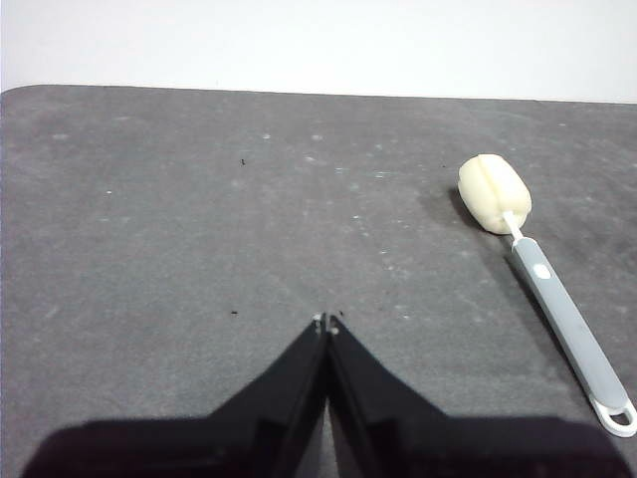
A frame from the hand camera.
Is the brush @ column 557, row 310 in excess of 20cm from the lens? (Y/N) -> Y
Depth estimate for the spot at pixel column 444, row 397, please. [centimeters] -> The depth is 25.9cm.
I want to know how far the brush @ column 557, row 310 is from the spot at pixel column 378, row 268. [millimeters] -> My estimate is 128mm.
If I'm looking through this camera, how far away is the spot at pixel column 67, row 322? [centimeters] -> About 28.7cm from the camera.
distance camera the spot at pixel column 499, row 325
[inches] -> That's 12.4in.
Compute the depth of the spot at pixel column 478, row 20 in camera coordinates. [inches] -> That's 27.8in.
